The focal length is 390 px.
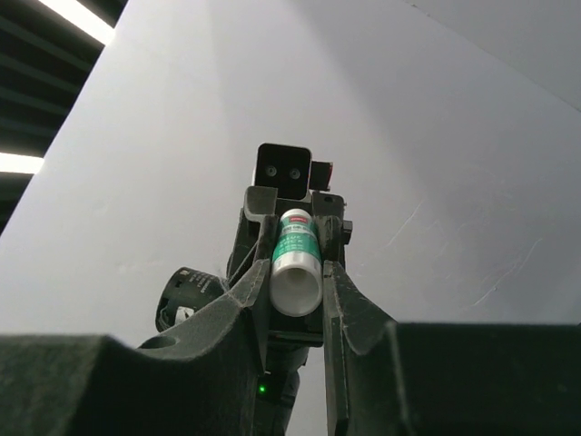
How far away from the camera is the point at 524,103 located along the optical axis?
639 millimetres

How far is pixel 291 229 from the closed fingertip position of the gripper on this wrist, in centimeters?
2.7

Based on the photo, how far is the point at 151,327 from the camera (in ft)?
2.43

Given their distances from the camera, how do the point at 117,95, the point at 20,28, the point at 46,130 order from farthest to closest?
1. the point at 46,130
2. the point at 20,28
3. the point at 117,95

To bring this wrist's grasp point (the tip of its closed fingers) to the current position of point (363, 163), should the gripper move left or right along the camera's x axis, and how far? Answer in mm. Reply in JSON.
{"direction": "right", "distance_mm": 125}

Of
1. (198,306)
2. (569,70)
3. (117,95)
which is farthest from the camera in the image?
(117,95)

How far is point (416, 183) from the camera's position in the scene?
669mm

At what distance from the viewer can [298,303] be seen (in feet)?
0.45

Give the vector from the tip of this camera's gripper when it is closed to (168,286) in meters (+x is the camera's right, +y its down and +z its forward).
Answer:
(-0.098, 0.035, 0.166)

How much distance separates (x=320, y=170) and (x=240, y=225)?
0.09 m

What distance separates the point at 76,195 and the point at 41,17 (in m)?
1.85

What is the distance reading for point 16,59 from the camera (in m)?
2.09

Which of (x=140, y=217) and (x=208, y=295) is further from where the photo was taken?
(x=140, y=217)

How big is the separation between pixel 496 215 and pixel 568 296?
19.4 centimetres

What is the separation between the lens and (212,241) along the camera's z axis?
71.7 centimetres

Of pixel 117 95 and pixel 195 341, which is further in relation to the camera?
pixel 117 95

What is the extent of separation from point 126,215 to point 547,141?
2.463 feet

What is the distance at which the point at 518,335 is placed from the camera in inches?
1.28

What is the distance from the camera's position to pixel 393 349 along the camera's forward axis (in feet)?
0.13

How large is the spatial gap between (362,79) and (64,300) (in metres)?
0.68

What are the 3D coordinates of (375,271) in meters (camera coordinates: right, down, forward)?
(0.151, 0.094, 0.688)

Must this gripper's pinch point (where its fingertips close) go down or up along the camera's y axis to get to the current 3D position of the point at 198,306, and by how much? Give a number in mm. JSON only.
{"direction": "down", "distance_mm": 47}

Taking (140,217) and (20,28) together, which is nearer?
(140,217)

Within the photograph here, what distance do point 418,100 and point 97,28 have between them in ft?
7.85

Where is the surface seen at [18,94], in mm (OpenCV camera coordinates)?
(-1460, -668, 2213)

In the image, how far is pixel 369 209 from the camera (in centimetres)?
67.9

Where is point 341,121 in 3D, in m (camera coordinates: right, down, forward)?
(0.089, -0.166, 0.675)
